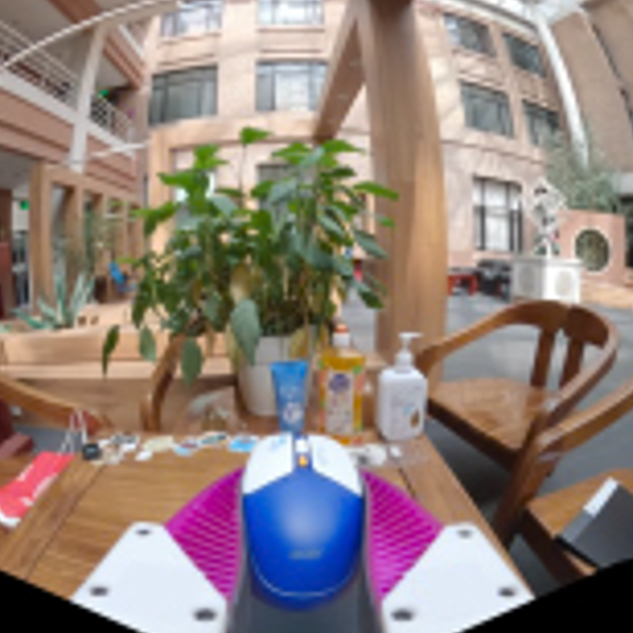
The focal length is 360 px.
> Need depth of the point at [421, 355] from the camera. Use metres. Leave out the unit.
1.33
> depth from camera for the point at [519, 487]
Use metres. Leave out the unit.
0.62
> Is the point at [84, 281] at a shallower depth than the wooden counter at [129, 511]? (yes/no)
No.
